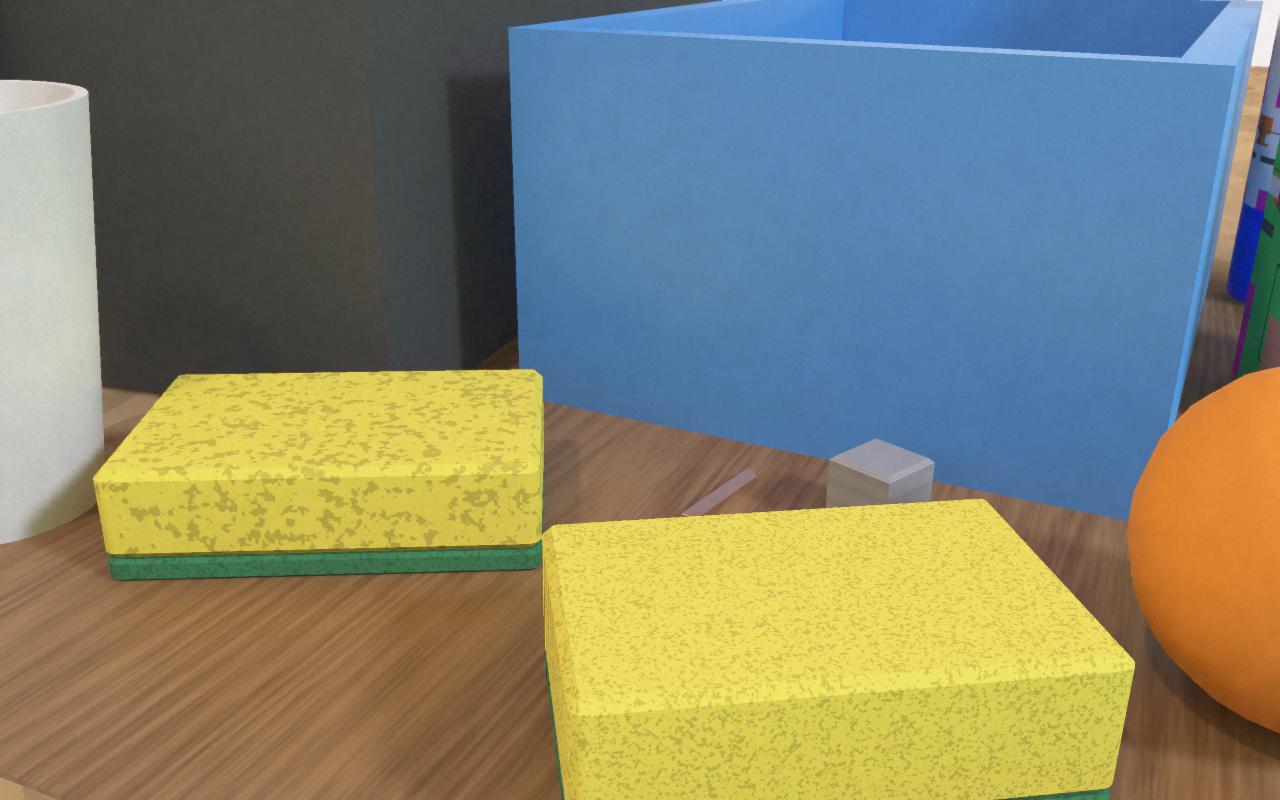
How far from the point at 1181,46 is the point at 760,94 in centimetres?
30.1

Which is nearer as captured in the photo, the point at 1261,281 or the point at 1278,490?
the point at 1278,490

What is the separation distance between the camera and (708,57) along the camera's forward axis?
13.15 inches

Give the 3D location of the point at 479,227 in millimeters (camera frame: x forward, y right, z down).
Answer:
(420, -57, -61)

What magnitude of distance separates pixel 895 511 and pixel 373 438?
131 mm

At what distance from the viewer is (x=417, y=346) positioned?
15.22 inches

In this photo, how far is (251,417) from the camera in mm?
311

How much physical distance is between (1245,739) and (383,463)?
0.640 feet

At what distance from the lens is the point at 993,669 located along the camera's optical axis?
0.199m

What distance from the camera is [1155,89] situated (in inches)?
11.23

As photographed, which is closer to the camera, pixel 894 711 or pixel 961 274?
pixel 894 711

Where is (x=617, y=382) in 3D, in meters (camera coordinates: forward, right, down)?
(0.385, -0.007, -0.006)

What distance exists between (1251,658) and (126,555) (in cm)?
24.5

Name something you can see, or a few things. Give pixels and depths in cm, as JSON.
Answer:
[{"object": "sponge", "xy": [825, 660], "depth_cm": 20.0}, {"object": "block", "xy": [878, 476], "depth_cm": 30.4}]

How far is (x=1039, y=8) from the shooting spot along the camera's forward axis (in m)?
0.555

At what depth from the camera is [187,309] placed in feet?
1.271

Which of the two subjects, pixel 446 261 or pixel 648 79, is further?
pixel 446 261

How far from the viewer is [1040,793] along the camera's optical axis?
0.209 meters
